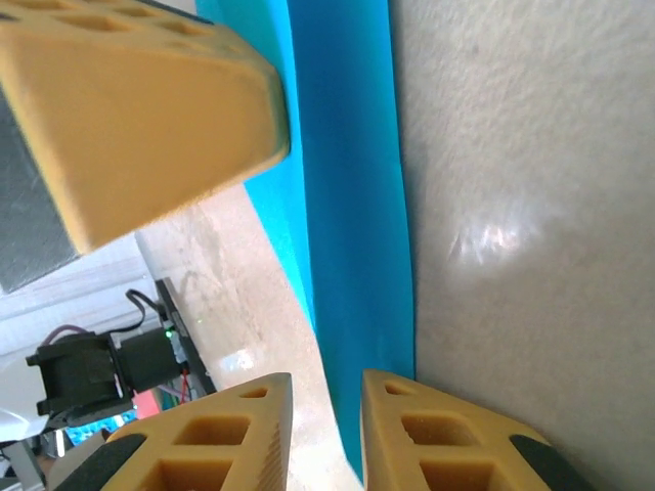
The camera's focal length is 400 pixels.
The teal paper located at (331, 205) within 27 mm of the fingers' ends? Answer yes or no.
No.
